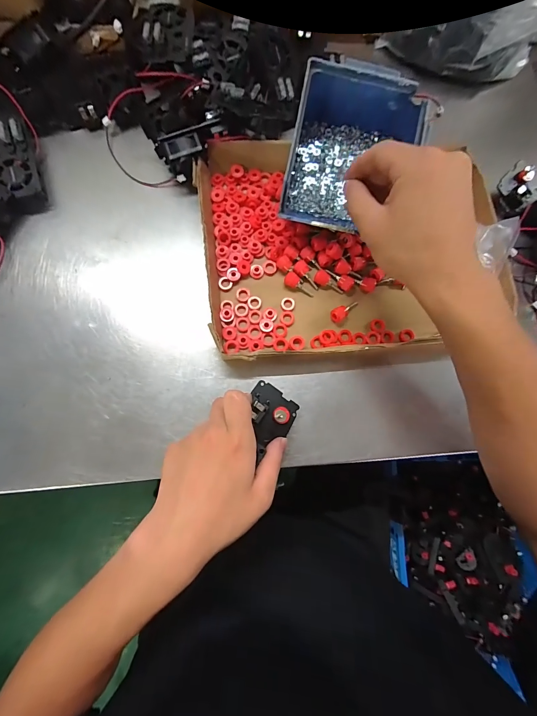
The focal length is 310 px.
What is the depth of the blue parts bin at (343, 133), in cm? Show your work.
Endpoints: (374, 64), (340, 231)
Real size ≈ 17.3 cm
Size in pixels = √((374 - 340)² + (231 - 64)²) = 170 px
Depth = focal length × real size / size in pixels = 310 × 17.3 / 170 = 31.5 cm
